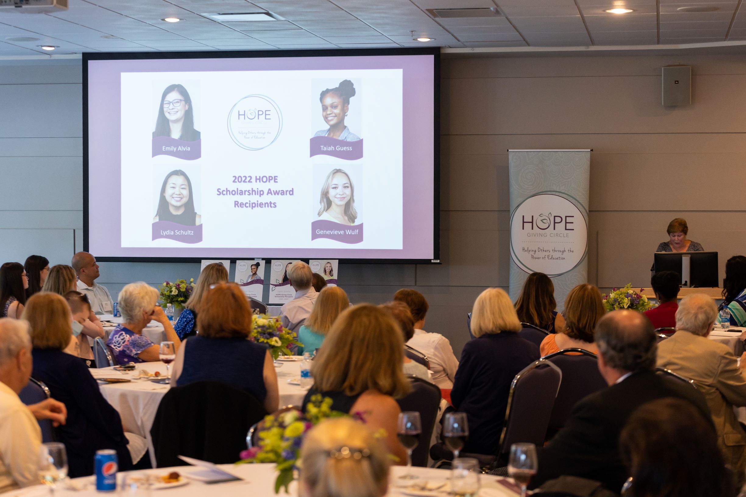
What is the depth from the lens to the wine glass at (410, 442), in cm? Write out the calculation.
Edge pixels: (409, 411), (409, 479)
True size across the line of sight ≈ 20.7 cm
Size in the image = 479 − 411 = 68 px
Focal length ≈ 1530 px
Distance = focal length × true size / size in the image = 1530 × 20.7 / 68 = 465.8 cm
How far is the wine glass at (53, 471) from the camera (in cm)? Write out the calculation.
Edge pixels: (53, 442), (53, 495)
True size across the line of sight ≈ 14.0 cm
Size in the image = 495 − 442 = 53 px
Distance = focal length × true size / size in the image = 1530 × 14.0 / 53 = 404.2 cm
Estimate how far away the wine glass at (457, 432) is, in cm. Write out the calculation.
Edge pixels: (456, 412), (456, 458)
True size across the line of sight ≈ 15.2 cm
Size in the image = 458 − 412 = 46 px
Distance = focal length × true size / size in the image = 1530 × 15.2 / 46 = 505.6 cm
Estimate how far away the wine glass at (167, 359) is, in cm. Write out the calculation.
Edge pixels: (167, 341), (167, 375)
True size across the line of sight ≈ 17.9 cm
Size in the image = 375 − 341 = 34 px
Distance = focal length × true size / size in the image = 1530 × 17.9 / 34 = 805.5 cm
